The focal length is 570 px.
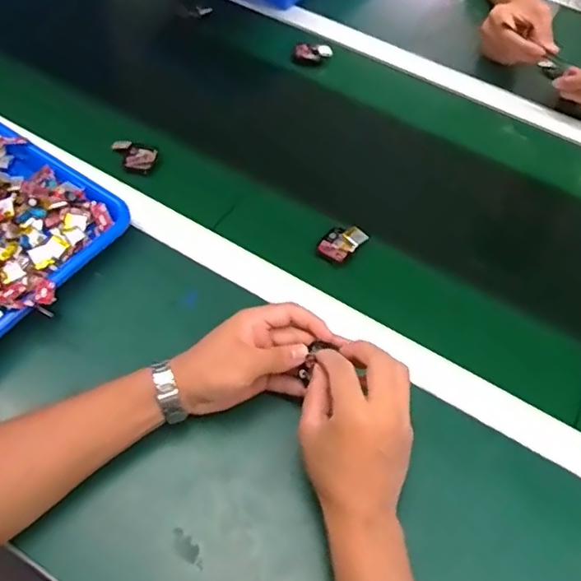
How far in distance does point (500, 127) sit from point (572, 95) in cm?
13.4

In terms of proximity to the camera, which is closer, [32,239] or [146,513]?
[146,513]

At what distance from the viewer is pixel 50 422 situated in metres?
0.43

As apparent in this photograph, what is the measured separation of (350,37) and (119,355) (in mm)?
588

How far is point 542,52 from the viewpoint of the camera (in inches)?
29.70

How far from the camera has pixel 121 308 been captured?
0.56 m

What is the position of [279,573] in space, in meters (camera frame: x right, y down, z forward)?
(-0.008, 0.215, 0.437)

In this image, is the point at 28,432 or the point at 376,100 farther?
the point at 376,100

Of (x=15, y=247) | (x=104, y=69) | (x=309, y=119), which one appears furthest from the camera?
(x=104, y=69)

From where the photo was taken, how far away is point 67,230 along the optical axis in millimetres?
577

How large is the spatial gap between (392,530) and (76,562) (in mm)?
235

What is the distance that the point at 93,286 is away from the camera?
565 mm

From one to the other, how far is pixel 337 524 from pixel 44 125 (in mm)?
883

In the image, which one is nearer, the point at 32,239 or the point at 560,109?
the point at 32,239

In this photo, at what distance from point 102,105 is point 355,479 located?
0.85 m

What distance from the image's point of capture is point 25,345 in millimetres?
537

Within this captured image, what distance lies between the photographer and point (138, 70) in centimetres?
95.6

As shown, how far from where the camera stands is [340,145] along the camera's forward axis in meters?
0.80

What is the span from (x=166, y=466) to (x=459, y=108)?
0.66 metres

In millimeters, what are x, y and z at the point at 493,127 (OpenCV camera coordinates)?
(306, -246, 866)

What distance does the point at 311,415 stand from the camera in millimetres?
436

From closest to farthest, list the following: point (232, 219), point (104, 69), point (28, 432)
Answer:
1. point (28, 432)
2. point (232, 219)
3. point (104, 69)

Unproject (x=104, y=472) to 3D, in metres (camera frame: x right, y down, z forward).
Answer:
(-0.150, 0.147, 0.464)
